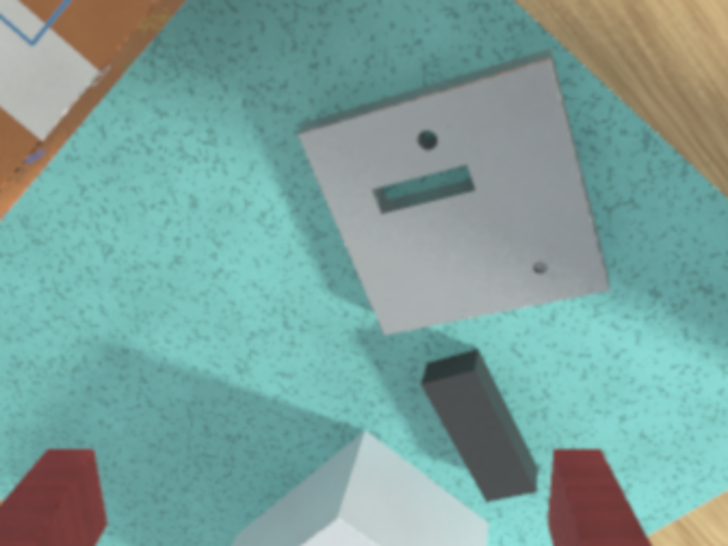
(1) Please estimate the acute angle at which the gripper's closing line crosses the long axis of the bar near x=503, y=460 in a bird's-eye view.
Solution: 64°
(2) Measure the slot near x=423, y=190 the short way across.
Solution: 1.0 centimetres
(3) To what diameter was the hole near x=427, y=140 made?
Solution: 0.7 centimetres
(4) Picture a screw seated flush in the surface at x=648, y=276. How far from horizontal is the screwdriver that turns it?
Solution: 90°
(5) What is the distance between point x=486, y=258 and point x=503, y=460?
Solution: 9.5 centimetres
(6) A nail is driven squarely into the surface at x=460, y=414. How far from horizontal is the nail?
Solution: 90°
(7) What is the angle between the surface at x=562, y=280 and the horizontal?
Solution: 0°
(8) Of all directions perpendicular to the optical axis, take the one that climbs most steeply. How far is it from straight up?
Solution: 56°
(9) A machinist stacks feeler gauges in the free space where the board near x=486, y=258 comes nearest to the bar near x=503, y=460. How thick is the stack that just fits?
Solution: 2.2 centimetres
